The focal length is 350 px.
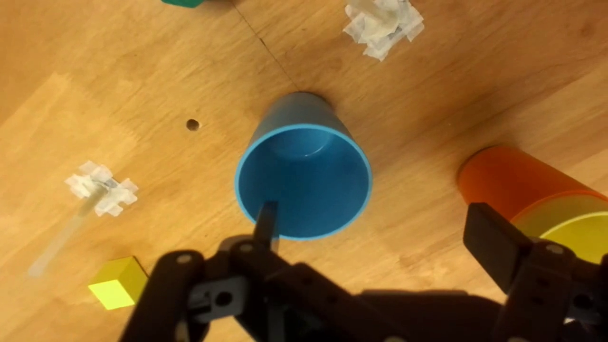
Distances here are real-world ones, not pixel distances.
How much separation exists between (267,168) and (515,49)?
0.634 ft

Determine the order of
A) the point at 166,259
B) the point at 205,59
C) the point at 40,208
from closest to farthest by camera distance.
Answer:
the point at 166,259 → the point at 205,59 → the point at 40,208

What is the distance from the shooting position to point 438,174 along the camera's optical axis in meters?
0.295

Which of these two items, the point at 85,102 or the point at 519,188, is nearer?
the point at 519,188

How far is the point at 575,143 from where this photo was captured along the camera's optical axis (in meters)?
0.286

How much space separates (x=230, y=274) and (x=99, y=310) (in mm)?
339

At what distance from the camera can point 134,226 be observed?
31.1cm

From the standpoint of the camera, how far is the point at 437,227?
1.071 feet

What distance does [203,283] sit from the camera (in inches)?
4.18

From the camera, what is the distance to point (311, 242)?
0.330 meters

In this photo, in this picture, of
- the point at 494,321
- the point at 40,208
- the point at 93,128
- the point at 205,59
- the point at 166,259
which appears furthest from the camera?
the point at 40,208

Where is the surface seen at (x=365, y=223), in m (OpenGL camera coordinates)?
(0.055, -0.046, -0.321)

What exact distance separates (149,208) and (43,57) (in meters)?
0.134

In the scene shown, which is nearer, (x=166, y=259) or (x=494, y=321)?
(x=494, y=321)

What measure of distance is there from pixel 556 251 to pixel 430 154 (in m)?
0.177

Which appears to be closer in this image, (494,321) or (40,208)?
(494,321)

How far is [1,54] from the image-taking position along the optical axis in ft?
0.756

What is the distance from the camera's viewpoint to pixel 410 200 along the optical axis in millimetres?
309

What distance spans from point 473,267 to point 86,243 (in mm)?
375

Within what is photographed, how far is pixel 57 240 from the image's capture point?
0.225 m

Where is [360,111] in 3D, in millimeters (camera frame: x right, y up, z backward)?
(42, 47, -263)

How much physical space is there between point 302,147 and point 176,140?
9.7cm

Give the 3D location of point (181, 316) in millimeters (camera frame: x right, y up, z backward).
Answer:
(-31, -35, -85)
